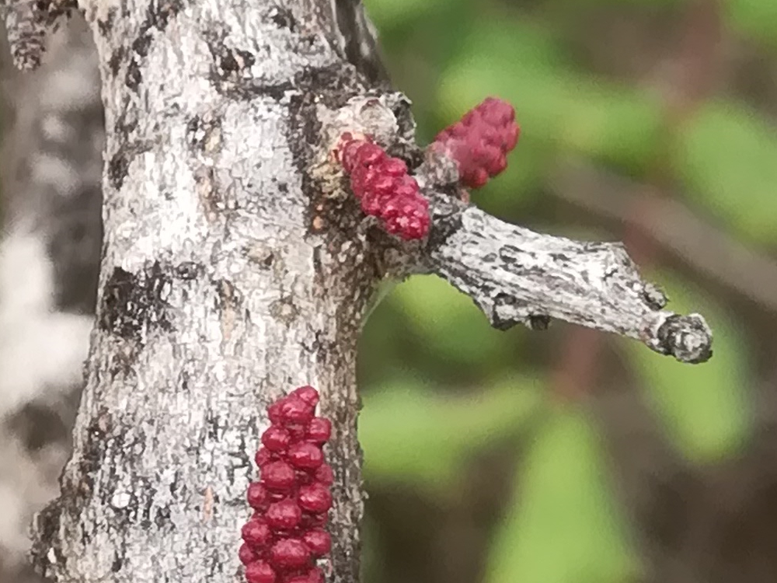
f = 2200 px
### Along the viewing direction, how far away is the rough woody stem at (559, 284)?
1) 10.0 cm
2) 39.4 cm
3) 78.2 cm
4) 19.8 cm
1

### Along the viewing direction, how far away is the red bud cluster at branch base at (286, 524)?
1) 21.2 cm
2) 9.8 cm
3) 4.6 cm
2

### Along the viewing direction, how far away is pixel (158, 423)?
1) 10.6 cm
2) 5.1 cm
1

### Along the viewing direction, how far away is pixel (270, 221)?
1) 5.9 cm
2) 10.9 cm
3) 20.1 cm
4) 3.2 cm
2

### Along the viewing direction, how far away is pixel (170, 334)?
1) 25.1 cm
2) 38.4 cm
3) 16.5 cm
4) 10.8 cm
4

### Along the viewing direction, how far away is pixel (145, 89)?
1) 11.3 cm
2) 6.3 cm
3) 3.5 cm
1

